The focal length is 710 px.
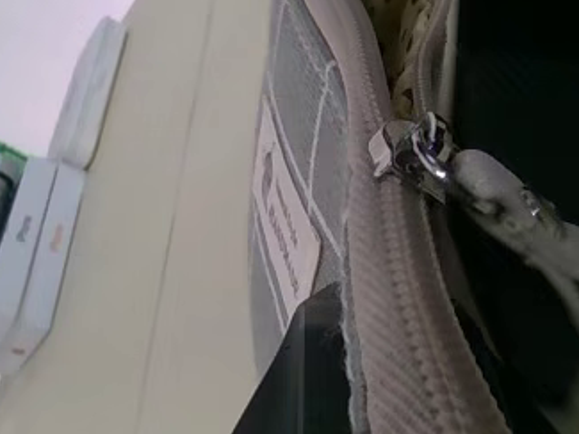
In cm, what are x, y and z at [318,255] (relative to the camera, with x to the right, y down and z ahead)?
(0.4, 0.6, 11.0)

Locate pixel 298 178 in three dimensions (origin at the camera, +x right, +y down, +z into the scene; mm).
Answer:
(1, -6, 117)

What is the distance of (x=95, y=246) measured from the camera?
499 mm

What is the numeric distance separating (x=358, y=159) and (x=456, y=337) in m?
0.025

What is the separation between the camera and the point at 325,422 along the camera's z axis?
6.3 cm

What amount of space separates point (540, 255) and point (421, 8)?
0.176 ft

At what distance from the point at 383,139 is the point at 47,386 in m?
0.448

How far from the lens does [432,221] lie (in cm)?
7.4

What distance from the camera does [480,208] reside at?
0.239 feet

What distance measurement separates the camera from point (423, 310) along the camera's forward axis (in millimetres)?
62

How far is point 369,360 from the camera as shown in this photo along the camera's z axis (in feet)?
0.199

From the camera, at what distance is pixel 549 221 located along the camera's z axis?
7.4 cm

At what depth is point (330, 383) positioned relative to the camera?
0.217ft

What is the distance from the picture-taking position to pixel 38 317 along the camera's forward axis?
0.527 m

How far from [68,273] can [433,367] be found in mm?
520

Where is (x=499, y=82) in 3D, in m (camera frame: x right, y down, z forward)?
(0.029, -0.019, 0.098)

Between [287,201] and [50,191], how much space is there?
51.6cm
